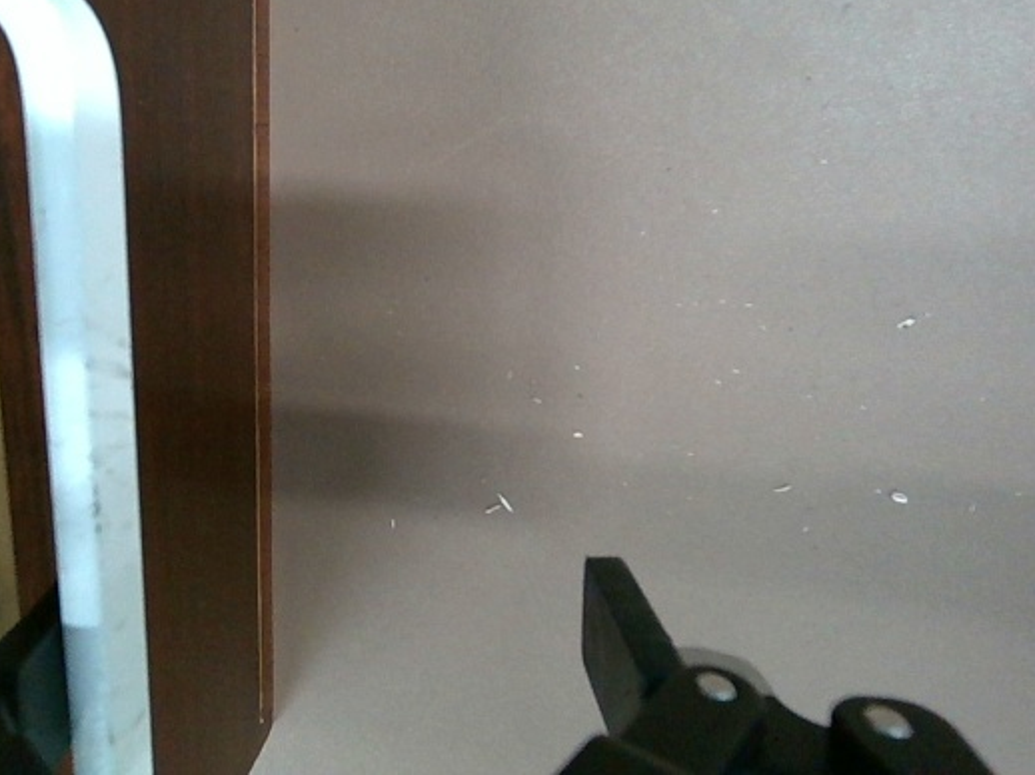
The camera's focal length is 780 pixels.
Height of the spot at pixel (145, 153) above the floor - 7.5 cm.
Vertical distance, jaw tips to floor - 10.4 cm.
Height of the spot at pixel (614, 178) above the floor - 0.0 cm.
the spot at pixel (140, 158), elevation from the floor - 7.7 cm.
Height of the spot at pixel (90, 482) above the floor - 15.2 cm.
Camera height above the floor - 24.6 cm.
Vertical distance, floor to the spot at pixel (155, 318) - 7.4 cm.
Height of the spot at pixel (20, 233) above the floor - 12.0 cm.
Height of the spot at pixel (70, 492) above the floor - 15.3 cm.
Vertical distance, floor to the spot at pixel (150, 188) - 7.4 cm.
